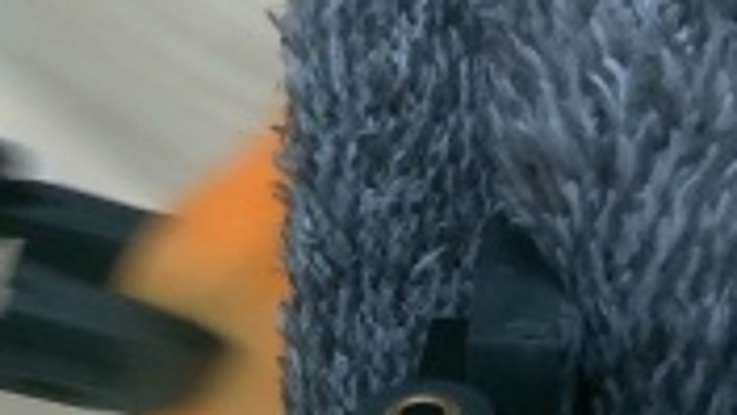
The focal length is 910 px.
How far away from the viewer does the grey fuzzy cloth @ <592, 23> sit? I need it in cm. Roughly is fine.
around 8 centimeters
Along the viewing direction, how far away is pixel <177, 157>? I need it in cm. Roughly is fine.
around 28 centimeters
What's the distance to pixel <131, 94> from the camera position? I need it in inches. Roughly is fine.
around 12 inches
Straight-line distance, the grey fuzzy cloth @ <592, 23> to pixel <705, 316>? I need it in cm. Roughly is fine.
around 3 centimeters
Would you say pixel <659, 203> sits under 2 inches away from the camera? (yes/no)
no
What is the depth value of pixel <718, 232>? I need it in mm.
around 75 millimeters
